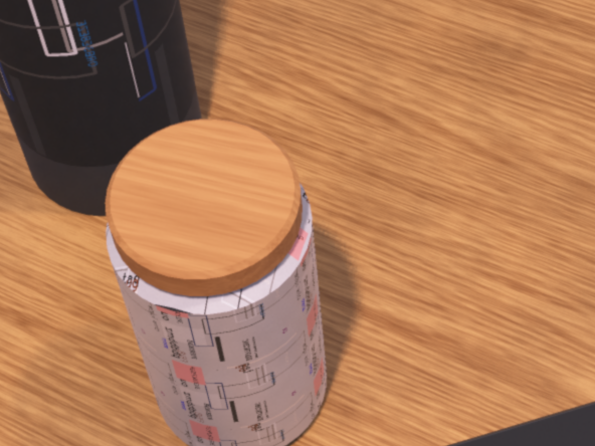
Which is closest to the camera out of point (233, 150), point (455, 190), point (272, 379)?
point (233, 150)

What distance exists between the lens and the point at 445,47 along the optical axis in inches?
27.34

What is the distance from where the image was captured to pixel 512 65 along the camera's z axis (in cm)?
68.5

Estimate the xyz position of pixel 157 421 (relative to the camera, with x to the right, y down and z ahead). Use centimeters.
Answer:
(-6.0, 8.5, 58.7)

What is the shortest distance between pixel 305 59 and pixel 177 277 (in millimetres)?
263

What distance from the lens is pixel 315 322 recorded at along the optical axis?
526 mm

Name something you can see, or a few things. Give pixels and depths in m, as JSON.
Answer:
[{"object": "jar", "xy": [220, 284], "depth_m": 0.460}]

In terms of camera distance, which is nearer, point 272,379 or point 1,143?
point 272,379

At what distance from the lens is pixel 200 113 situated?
66.0cm

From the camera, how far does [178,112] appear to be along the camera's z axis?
62.0 centimetres

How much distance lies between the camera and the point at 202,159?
1.580 ft

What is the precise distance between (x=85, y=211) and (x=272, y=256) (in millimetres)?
206

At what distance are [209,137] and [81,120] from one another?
119mm

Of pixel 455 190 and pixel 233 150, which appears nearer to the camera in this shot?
pixel 233 150

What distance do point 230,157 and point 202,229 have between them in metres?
0.031

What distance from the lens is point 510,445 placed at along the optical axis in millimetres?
562

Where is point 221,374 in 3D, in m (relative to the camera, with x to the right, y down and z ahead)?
(-0.028, 0.056, 0.506)

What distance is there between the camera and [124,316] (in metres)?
0.617
